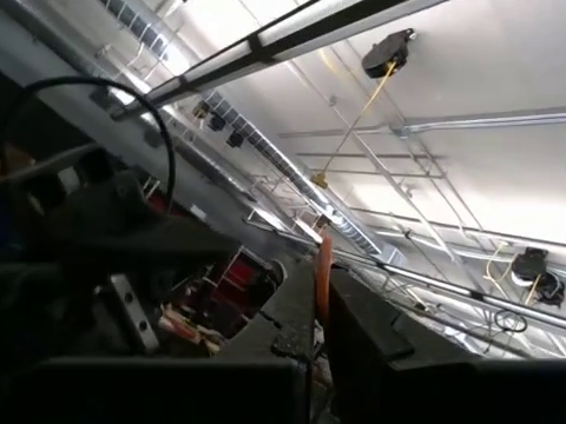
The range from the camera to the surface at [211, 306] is 3.83m.
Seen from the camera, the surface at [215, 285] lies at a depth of 4.03m.
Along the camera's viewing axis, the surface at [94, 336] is 0.22m out.
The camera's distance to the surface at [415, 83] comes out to 2.58m.
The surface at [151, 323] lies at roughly 0.25m from the camera.
